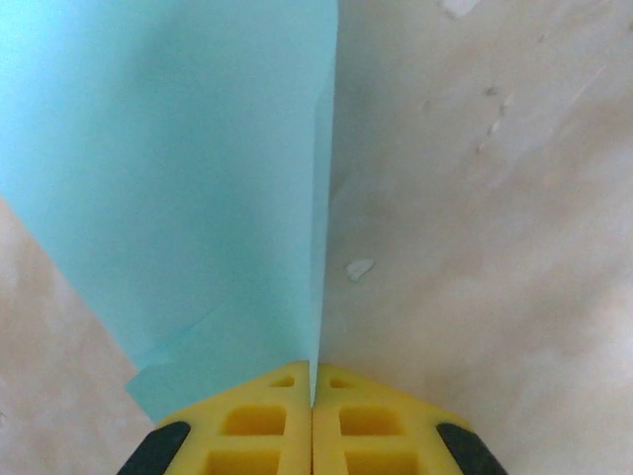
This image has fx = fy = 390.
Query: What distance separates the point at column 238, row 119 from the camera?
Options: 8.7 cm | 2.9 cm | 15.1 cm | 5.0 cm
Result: 8.7 cm
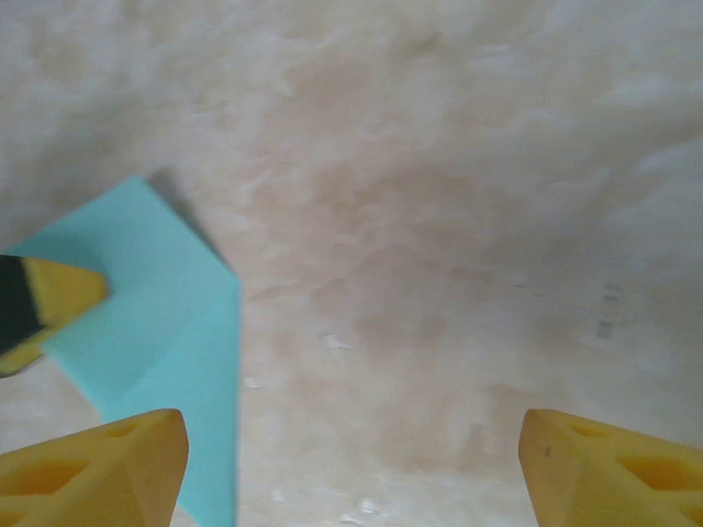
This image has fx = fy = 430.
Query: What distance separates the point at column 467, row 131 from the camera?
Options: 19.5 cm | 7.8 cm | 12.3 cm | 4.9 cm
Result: 19.5 cm
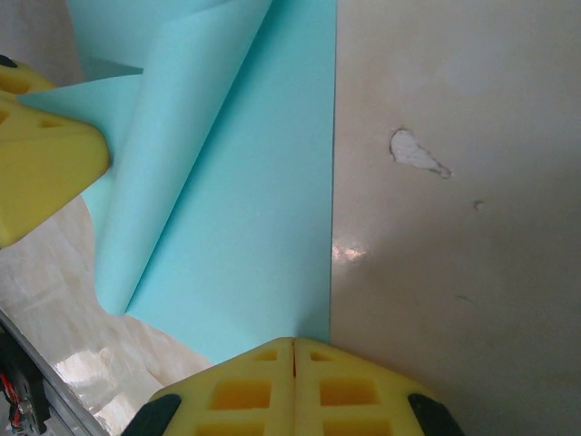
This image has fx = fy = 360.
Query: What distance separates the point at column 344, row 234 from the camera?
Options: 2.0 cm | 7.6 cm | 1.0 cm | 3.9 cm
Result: 7.6 cm
